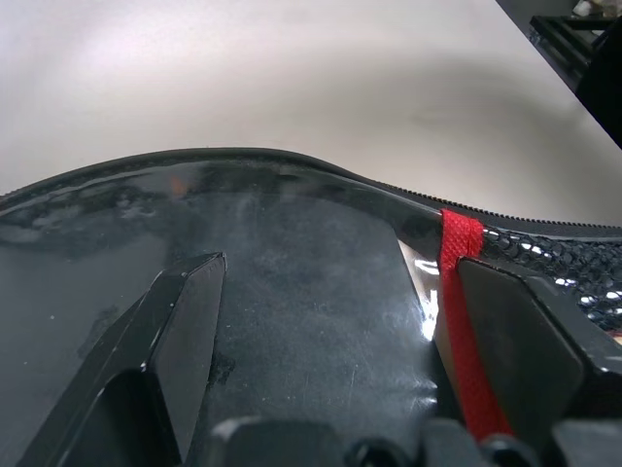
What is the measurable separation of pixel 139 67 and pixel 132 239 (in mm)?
149

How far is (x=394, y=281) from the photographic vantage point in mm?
114

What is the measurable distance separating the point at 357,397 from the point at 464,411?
2.5 centimetres

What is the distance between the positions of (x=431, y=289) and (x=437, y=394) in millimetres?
30

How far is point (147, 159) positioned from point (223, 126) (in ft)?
0.217

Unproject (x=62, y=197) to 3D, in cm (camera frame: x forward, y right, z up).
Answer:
(12.5, -8.2, 1.3)

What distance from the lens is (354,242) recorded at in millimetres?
121

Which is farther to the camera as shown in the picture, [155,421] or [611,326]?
[611,326]

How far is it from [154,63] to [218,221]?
0.503 ft

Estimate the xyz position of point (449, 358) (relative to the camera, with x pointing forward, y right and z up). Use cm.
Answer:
(9.9, 3.6, -3.2)

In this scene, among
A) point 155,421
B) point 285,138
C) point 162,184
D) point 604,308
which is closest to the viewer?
point 155,421

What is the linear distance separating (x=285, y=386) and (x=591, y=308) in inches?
3.21

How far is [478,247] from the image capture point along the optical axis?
10.8 cm

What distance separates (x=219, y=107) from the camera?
201mm

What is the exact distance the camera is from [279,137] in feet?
0.614

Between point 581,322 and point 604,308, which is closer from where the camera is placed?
point 581,322

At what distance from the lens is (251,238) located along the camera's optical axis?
12.1 cm

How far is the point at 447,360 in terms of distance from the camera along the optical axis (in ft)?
0.325

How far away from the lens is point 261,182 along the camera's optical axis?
131 mm

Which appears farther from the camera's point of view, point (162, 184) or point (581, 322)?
point (162, 184)

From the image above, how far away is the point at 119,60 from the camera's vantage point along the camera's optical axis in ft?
0.735

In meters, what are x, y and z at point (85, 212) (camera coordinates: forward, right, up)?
(0.123, -0.074, 0.008)

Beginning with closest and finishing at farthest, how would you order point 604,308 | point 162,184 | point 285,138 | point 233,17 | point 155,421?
point 155,421
point 604,308
point 162,184
point 285,138
point 233,17
